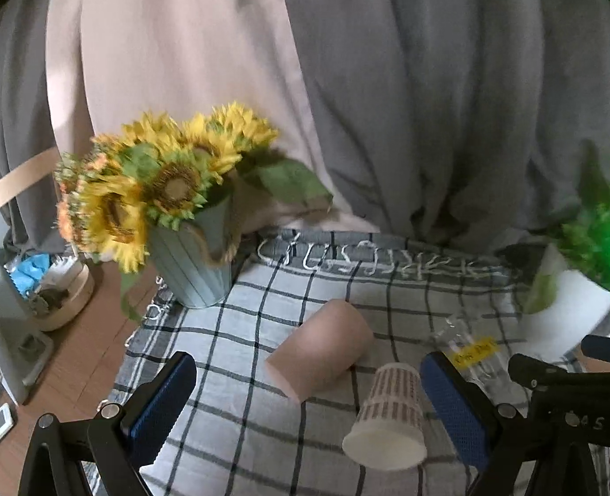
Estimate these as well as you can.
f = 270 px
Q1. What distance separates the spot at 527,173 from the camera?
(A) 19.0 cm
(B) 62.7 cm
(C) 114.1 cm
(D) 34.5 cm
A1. (D)

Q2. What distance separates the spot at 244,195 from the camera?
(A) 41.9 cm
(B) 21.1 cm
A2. (A)

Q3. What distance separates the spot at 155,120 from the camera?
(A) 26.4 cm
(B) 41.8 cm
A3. (A)

